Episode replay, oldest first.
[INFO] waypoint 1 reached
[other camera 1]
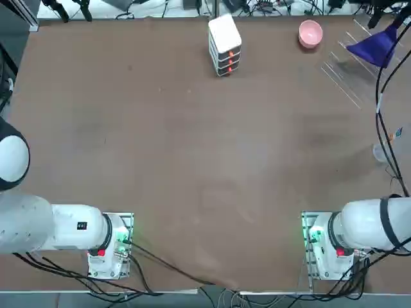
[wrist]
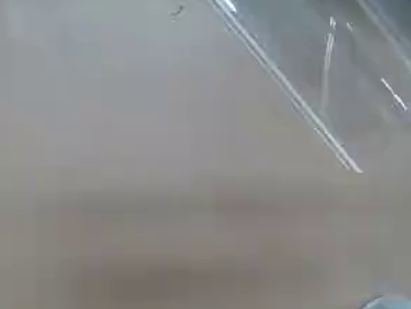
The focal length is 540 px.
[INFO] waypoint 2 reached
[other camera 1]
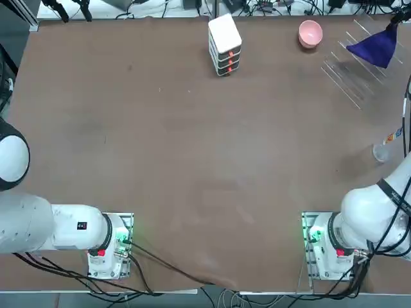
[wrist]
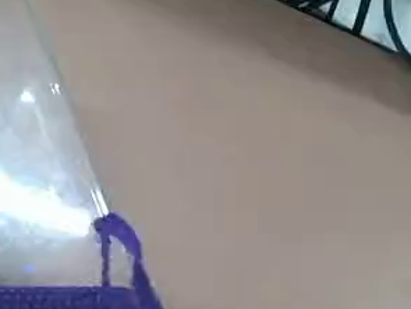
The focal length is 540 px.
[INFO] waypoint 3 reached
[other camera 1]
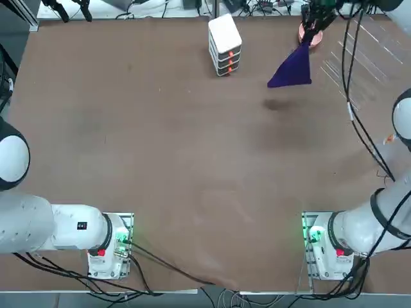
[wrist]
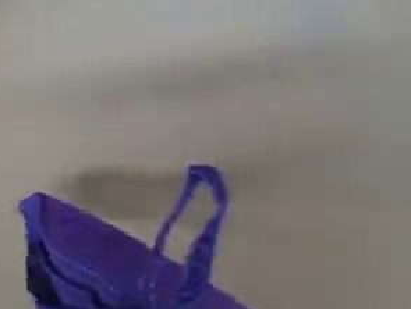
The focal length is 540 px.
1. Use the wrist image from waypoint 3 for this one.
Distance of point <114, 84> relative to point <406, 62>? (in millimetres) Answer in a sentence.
The actual distance between point <406, 62> and point <114, 84> is close to 232 millimeters.
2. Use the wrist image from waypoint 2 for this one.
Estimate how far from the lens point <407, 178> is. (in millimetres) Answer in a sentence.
The photo places point <407, 178> at a depth of 439 millimeters.
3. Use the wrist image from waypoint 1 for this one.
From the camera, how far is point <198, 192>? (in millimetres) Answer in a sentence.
The range from the camera to point <198, 192> is 598 millimeters.
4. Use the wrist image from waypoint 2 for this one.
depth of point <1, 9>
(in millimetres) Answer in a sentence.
The z-distance from the camera to point <1, 9> is 224 millimeters.
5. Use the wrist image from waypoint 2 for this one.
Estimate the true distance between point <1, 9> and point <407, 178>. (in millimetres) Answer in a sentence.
The direct distance between point <1, 9> and point <407, 178> works out to 334 millimeters.
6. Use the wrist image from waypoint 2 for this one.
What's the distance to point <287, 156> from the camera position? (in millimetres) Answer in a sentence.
The range from the camera to point <287, 156> is 415 millimeters.
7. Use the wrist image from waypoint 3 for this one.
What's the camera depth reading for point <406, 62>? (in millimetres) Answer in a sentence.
The z-distance from the camera to point <406, 62> is 450 millimeters.
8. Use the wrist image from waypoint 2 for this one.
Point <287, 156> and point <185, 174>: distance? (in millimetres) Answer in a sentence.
From point <287, 156> to point <185, 174> it is 80 millimeters.
